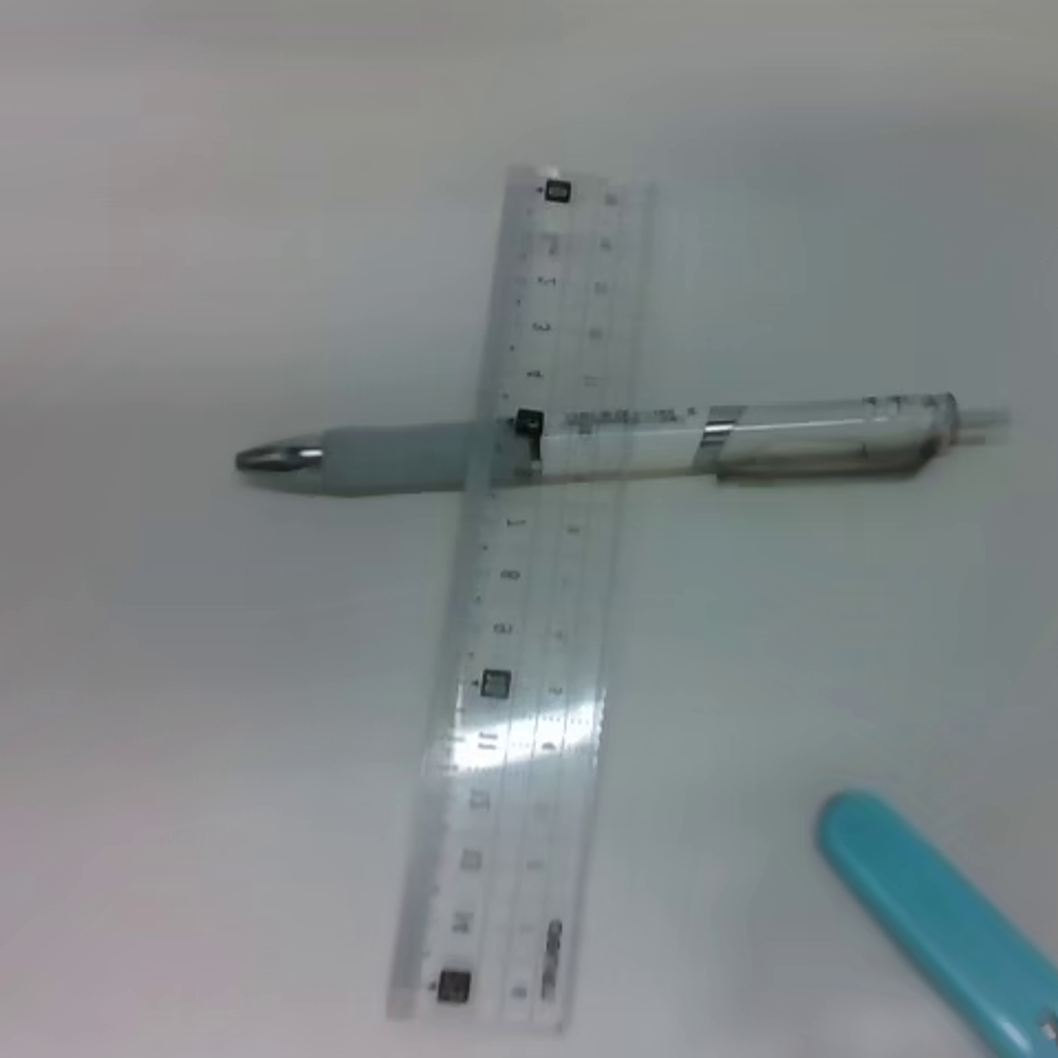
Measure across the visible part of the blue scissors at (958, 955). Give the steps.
True size ~ 1.7 cm
Endpoints: (930, 985), (999, 914)
Size in the image = sqrt((999 - 930)**2 + (985 - 914)**2) = 99 px
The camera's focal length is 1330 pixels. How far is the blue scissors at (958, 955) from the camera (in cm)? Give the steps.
Depth = focal length * true size / size in the image = 1330 * 1.7 / 99 = 22.8 cm
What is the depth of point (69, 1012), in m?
0.213
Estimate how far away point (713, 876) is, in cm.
23.1
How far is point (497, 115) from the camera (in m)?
0.295
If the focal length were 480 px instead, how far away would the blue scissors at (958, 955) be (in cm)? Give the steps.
Depth = focal length * true size / size in the image = 480 * 1.7 / 99 = 8.2 cm
